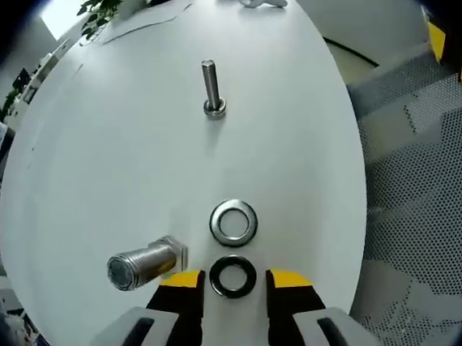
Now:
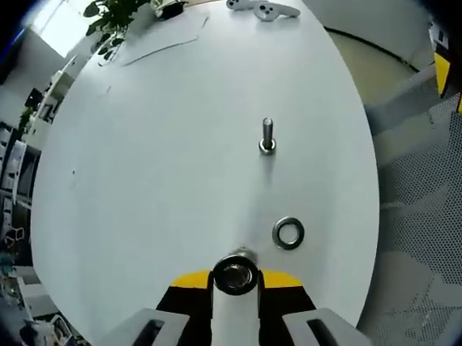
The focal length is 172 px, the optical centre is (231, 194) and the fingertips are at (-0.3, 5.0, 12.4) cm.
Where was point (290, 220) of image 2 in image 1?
[238, 207]
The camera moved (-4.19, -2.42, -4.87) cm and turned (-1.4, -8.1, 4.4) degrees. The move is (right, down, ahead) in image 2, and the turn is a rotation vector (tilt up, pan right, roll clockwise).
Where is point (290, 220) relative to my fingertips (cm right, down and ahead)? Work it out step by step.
In image 1: (238, 207)
Lens distortion: too large to triangulate
Estimated depth ≈ 18.7 cm
Right of the camera ≈ 6.8 cm
Down from the camera ≈ 3.0 cm
From the fingertips = (right, down, depth) - fingertips = (6.8, 3.0, 18.7) - (-0.3, 5.0, 12.4) = (7.1, -2.0, 6.3) cm
Between the fingers? no
